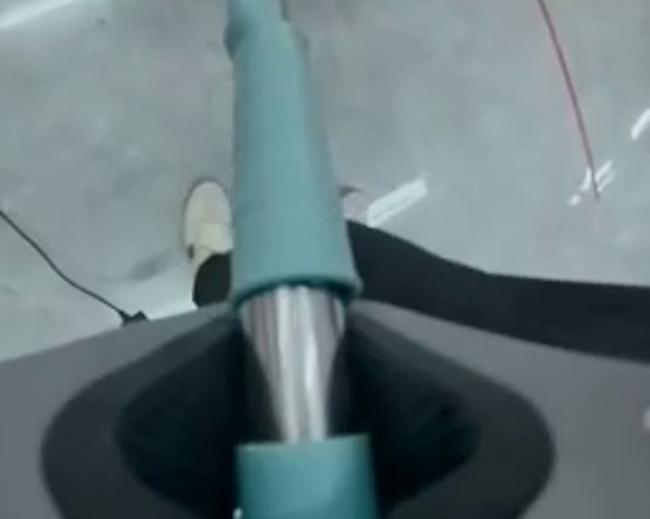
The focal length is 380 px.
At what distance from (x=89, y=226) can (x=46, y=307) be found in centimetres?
18.0

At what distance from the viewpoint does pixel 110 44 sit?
0.52 metres

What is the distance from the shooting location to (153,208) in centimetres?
64.1

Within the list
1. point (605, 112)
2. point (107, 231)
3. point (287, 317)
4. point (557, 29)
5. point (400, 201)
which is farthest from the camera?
point (605, 112)

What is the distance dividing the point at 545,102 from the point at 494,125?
9.28 inches

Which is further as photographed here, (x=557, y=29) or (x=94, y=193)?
(x=557, y=29)

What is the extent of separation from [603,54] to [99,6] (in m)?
1.53

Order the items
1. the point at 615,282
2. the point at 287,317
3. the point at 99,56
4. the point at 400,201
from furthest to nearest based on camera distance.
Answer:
1. the point at 615,282
2. the point at 400,201
3. the point at 99,56
4. the point at 287,317

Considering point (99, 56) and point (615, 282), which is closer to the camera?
point (99, 56)

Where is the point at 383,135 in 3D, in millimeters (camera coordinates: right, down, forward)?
(129, -257, 781)

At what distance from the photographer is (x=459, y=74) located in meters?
0.82

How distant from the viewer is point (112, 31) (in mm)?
509

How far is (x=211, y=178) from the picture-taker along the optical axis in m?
0.67

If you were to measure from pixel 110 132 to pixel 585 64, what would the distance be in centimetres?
138.5

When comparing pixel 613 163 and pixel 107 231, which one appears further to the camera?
pixel 613 163

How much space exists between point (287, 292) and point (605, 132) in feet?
4.94

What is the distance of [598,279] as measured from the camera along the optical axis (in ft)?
4.32

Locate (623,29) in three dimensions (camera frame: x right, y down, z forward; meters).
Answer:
(1.186, -0.764, 1.099)

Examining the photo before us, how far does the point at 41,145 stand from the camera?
528 millimetres

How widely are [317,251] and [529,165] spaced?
1.10m

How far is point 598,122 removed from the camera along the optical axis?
3.659 feet

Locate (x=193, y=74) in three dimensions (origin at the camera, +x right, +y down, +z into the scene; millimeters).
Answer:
(-234, -320, 591)

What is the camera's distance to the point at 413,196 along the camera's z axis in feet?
2.81
